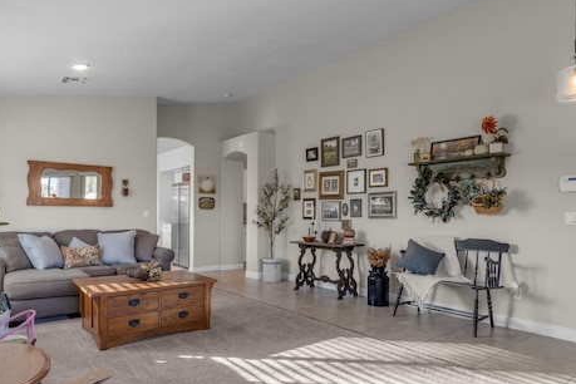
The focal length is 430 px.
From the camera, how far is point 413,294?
4547 mm

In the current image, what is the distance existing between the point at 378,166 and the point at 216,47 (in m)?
2.54

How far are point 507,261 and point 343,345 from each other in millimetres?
1984

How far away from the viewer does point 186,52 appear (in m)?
5.08

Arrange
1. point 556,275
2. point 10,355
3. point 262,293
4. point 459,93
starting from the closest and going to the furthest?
point 10,355
point 556,275
point 459,93
point 262,293

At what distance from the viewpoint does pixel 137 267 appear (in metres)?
4.26

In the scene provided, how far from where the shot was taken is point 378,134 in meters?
5.72

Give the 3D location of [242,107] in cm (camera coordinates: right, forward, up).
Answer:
(-88, 827, 162)

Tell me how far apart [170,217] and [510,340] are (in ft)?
23.5

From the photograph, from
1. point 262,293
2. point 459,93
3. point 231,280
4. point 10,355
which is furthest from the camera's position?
point 231,280

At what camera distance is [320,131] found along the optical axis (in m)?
6.61

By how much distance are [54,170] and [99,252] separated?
1.58 meters

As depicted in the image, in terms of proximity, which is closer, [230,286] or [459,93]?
[459,93]

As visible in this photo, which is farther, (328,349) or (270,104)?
(270,104)

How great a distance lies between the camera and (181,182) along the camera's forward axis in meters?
8.67

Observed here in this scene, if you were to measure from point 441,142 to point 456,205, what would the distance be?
0.74 meters

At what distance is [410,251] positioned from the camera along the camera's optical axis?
4.80 m

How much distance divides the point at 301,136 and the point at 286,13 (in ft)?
8.93

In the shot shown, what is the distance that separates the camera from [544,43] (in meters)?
4.20

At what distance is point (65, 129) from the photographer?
20.4 feet

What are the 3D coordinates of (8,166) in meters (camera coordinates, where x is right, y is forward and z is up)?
(-3.88, 5.83, 0.35)

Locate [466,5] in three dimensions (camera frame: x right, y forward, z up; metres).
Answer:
(1.95, 4.83, 2.03)
